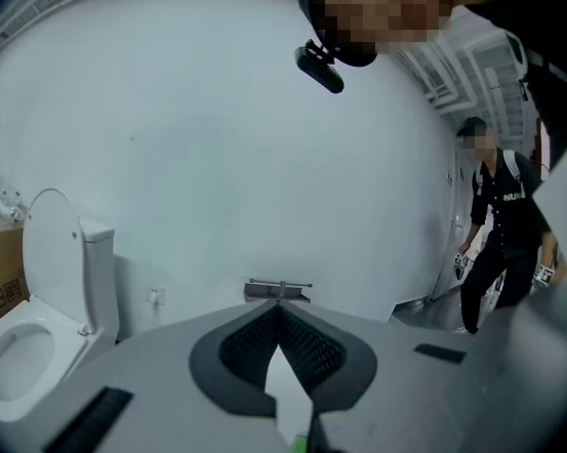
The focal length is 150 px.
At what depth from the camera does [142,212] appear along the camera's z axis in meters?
0.459

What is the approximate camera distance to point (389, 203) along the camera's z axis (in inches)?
34.61

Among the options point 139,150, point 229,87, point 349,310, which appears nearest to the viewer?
point 139,150

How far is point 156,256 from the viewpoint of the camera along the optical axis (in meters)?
0.495

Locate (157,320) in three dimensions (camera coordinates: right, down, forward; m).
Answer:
(-0.562, 0.429, 0.510)

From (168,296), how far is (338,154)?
102.1 cm

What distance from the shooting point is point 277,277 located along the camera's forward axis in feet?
2.221

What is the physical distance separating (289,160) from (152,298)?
839 mm

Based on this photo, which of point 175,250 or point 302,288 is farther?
point 302,288

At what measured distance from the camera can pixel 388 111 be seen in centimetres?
82.8

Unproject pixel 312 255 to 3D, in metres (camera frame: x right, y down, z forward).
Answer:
(0.137, 0.139, 0.723)

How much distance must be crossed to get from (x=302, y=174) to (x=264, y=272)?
45.9 centimetres

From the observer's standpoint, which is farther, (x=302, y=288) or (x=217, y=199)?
(x=302, y=288)

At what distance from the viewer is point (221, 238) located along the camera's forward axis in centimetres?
57.7

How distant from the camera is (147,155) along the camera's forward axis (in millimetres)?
437

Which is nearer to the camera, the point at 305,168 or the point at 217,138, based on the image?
the point at 217,138

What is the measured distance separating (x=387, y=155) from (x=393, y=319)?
1.277m

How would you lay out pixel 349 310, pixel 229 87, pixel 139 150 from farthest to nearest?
pixel 349 310 → pixel 229 87 → pixel 139 150

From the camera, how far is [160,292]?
1.671ft

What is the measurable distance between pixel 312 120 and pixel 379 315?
138.9cm

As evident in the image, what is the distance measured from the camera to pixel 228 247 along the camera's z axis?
58.9 centimetres

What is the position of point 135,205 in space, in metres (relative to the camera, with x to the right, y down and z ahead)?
(-0.563, -0.081, 0.447)

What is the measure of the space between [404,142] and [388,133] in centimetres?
21.5
